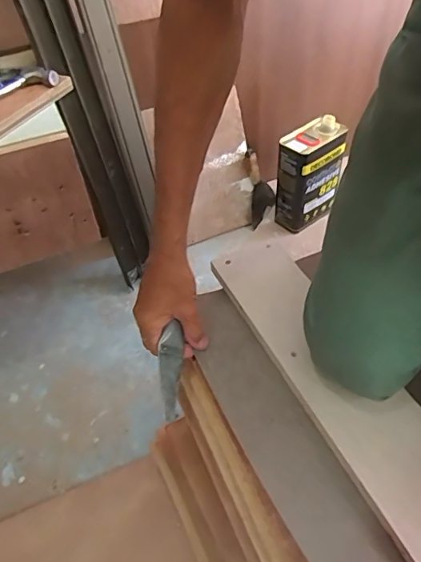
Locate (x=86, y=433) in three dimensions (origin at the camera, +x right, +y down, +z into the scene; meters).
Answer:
(-0.237, 0.290, 0.856)

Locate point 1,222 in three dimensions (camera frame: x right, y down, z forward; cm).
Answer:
(-31.7, -8.8, 68.2)

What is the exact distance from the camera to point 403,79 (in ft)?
1.306

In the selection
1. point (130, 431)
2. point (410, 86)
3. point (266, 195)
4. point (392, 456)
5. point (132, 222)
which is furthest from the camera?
point (266, 195)

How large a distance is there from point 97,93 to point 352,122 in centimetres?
76.7

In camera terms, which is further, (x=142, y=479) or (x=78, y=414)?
(x=78, y=414)

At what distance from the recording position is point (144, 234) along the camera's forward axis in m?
1.046

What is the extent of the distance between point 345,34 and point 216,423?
108.0 centimetres

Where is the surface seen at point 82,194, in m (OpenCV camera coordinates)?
(-0.204, -0.139, 0.720)

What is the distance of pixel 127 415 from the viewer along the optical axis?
2.894 ft

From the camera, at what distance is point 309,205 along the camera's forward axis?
117.3 cm

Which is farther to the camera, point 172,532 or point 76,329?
point 76,329

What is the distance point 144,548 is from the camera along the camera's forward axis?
692 millimetres

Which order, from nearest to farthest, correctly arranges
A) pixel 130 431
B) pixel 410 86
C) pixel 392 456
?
pixel 410 86 → pixel 392 456 → pixel 130 431

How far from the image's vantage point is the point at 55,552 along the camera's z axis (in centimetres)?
69.0

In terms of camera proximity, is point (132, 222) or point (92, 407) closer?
point (92, 407)

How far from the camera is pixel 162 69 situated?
41.4 centimetres

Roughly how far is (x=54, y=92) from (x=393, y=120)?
0.535 meters

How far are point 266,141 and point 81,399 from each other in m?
0.835

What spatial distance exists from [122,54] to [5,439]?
2.486 ft

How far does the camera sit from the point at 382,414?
1.513 ft

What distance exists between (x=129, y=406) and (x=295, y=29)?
0.966 meters

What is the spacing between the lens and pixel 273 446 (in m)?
0.456
